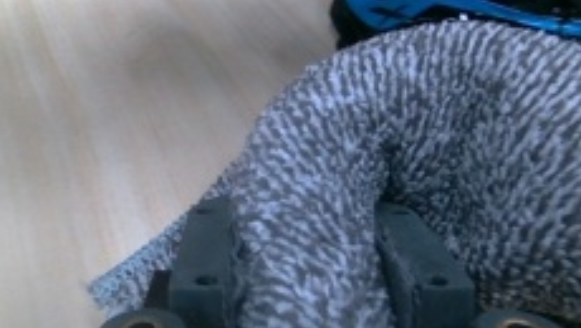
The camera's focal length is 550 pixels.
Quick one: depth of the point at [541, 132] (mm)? Approximately 88 millimeters
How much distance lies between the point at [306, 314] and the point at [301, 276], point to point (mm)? Approximately 6 millimeters
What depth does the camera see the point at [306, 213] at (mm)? Approximately 87 millimeters
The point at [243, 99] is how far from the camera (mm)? Approximately 169 millimeters
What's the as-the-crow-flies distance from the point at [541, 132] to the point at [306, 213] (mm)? Approximately 38 millimeters
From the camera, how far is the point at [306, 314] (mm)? Approximately 77 millimeters
